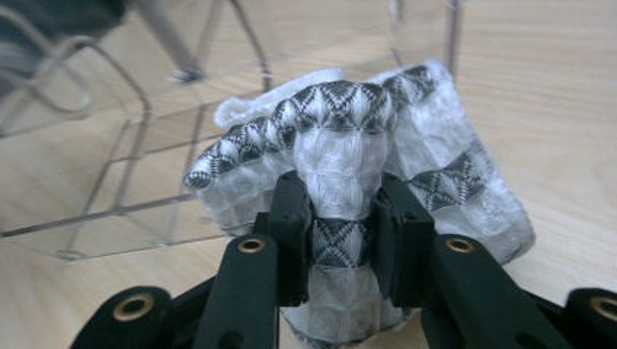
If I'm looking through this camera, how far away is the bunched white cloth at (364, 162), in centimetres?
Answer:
Maybe 7.5 cm.
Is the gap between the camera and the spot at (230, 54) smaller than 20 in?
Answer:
Yes
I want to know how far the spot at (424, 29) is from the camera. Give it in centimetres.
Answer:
It's roughly 24.1 cm from the lens.
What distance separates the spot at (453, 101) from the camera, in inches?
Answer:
Close to 3.3 in.
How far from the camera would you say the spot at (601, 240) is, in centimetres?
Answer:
Depth: 12.4 cm.
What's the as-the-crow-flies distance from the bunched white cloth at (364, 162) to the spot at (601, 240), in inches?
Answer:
I get 4.6 in.
